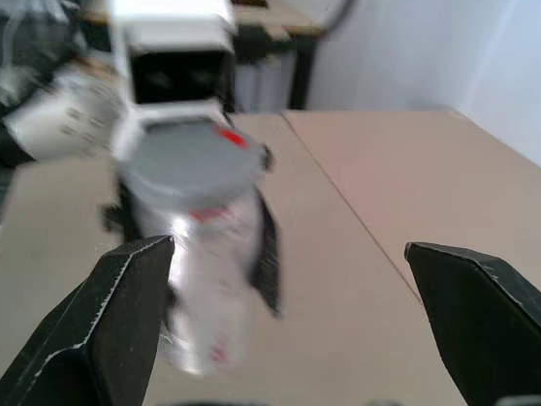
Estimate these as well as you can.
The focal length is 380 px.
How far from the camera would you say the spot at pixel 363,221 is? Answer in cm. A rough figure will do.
Approximately 47 centimeters.
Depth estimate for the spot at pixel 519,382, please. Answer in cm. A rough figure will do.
Estimated at 6 centimeters.
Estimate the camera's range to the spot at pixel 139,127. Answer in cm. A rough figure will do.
I'd estimate 16 centimeters.
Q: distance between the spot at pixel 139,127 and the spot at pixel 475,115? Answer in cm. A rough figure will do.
Straight line: 82 centimeters.
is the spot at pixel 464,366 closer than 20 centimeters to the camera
Yep.
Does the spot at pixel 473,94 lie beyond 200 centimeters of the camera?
Nope.
